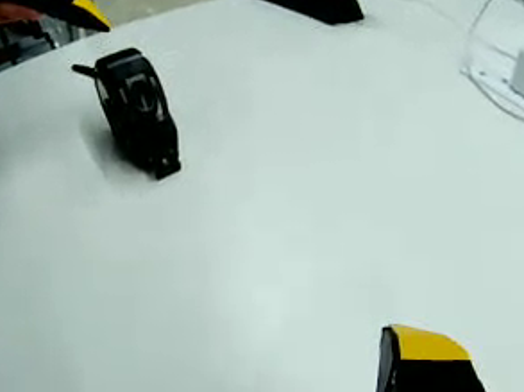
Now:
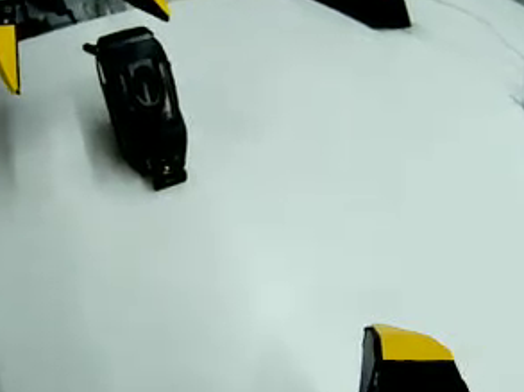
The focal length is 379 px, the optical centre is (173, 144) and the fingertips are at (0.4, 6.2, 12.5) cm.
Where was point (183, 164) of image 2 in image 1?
[177, 156]
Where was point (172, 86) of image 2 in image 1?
[162, 94]
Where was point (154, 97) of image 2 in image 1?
[150, 104]
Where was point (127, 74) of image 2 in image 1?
[126, 87]
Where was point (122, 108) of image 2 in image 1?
[123, 115]
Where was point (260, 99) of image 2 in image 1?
[234, 98]
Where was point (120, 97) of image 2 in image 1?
[121, 107]
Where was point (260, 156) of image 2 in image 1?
[239, 145]
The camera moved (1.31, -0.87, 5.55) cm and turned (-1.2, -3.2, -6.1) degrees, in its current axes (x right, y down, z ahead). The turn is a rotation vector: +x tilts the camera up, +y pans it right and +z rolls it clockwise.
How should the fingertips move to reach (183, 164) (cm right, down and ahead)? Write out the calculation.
In image 1: (177, 156)
Lens distortion: small
With the camera's turn undone = (177, 156) rotated by (1.2, 3.2, 6.1) degrees = (197, 150)
Shift in x = 197 - 183 = 14 px
Pixels from centre = 197 - 173 = 24 px
Depth = (focal length * move right - pixels from centre * move ahead) / shift = (379 * 1.31 - 24 * 5.55) / 14 = (496.49 - 133.2) / 14 = 363.29 / 14 = 25.9 cm
Right of the camera = (x - centre x) * depth / focal length = (183 - 173) * 25.9 / 379 = 0.7 cm
Down from the camera = (y - centre y) * depth / focal length = (164 - 144) * 25.9 / 379 = 1.4 cm
Offset = (right, down, depth) - fingertips = (0.7, 1.4, 25.9) - (0.4, 6.2, 12.5) = (0.3, -4.8, 13.4) cm
Would the fingertips close on that exact spot? no
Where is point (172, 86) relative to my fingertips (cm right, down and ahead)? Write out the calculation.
In image 1: (162, 94)
Lens distortion: small
With the camera's turn undone = (162, 94) rotated by (1.2, 3.2, 6.1) degrees = (189, 86)
Shift in x = 189 - 172 = 17 px
Pixels from centre = 189 - 173 = 16 px
Depth = (focal length * move right - pixels from centre * move ahead) / shift = (379 * 1.31 - 16 * 5.55) / 17 = (496.49 - 88.8) / 17 = 407.69 / 17 = 24.0 cm
Right of the camera = (x - centre x) * depth / focal length = (172 - 173) * 24.0 / 379 = -0.1 cm
Down from the camera = (y - centre y) * depth / focal length = (86 - 144) * 24.0 / 379 = -3.7 cm
Offset = (right, down, depth) - fingertips = (-0.1, -3.7, 24.0) - (0.4, 6.2, 12.5) = (-0.5, -9.9, 11.5) cm
Would the fingertips close on that exact spot? no
